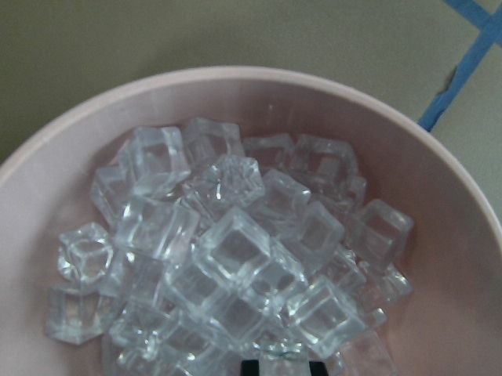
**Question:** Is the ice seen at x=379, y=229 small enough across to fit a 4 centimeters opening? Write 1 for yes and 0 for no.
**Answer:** 1

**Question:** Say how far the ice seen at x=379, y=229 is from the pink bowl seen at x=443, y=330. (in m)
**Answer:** 0.052

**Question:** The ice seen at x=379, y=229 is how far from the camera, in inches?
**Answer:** 6.7

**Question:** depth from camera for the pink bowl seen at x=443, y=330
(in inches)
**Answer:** 6.3

